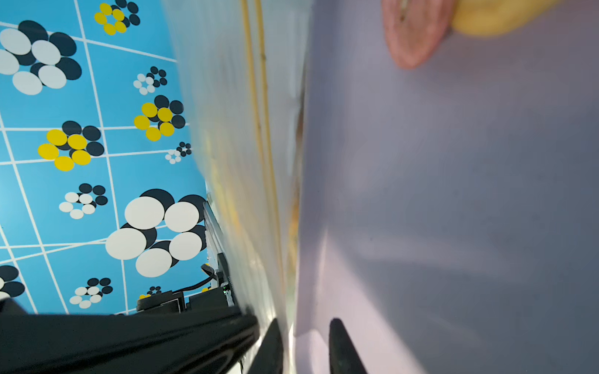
Looking through the camera, the surface at (x=107, y=31) is about 45.2 centimetres away.
The surface at (x=343, y=277) has a depth from the camera of 11.9 centimetres.
The distance of the surface at (x=107, y=31) from the surface at (x=44, y=86) is about 13.9 centimetres.
In camera coordinates, the surface at (x=38, y=198) has a depth of 47.2 centimetres.
From the lens, the surface at (x=118, y=76) is about 47.8 centimetres away.
